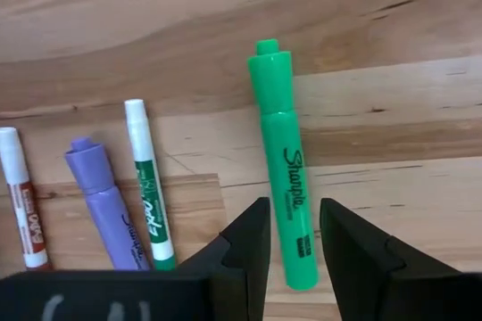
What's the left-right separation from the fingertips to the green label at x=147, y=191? left 76 millimeters
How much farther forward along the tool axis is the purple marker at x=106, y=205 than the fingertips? about 38 millimeters
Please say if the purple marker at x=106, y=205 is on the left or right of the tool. left
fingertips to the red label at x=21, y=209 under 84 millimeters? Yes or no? no
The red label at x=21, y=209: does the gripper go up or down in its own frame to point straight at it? down
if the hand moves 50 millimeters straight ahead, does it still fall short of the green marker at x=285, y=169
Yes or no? no
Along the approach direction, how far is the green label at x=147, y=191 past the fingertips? about 40 millimeters
